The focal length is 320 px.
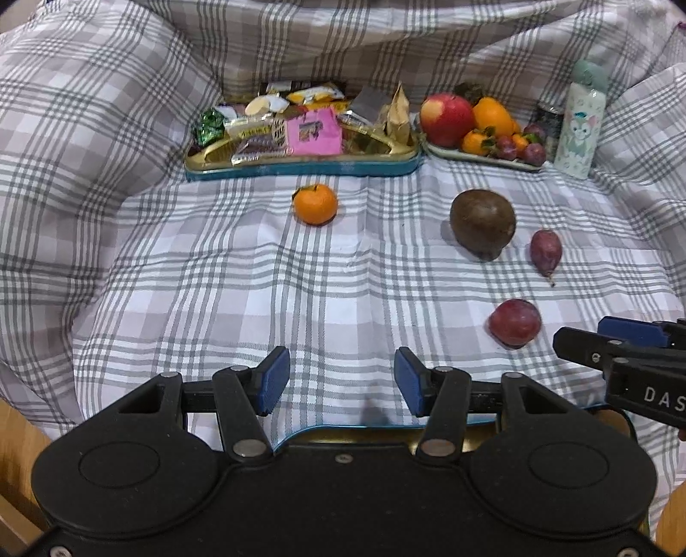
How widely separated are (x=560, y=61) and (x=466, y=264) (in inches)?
15.84

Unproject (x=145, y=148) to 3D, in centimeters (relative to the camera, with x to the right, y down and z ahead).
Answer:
(-24.3, -15.9, 31.1)

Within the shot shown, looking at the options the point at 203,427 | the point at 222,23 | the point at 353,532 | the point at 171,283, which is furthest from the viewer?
the point at 222,23

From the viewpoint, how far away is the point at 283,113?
0.38 meters

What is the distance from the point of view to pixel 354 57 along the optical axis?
0.42 metres

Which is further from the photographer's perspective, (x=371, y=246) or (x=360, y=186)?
(x=360, y=186)

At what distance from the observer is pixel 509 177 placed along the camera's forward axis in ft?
1.25

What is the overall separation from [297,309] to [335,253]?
0.237 feet

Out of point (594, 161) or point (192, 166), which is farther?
point (594, 161)

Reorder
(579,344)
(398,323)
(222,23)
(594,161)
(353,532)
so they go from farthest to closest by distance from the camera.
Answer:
(594,161) > (222,23) > (398,323) > (579,344) > (353,532)

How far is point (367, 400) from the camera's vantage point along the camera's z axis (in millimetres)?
211

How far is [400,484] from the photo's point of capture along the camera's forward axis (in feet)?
0.17

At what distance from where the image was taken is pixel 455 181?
36.9cm

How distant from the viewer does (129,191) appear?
1.037 ft

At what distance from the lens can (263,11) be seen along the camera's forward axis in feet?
1.00

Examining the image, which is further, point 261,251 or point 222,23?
point 222,23

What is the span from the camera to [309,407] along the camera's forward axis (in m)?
0.21

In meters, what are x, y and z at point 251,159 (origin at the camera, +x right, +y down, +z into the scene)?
(-0.110, -0.140, 0.343)

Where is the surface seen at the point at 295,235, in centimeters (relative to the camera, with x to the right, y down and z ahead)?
(-4.9, -4.3, 31.1)

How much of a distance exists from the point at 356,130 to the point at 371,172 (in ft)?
0.19

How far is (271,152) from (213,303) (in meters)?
0.20

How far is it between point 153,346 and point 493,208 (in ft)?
1.05

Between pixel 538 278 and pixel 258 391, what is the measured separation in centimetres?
28.7
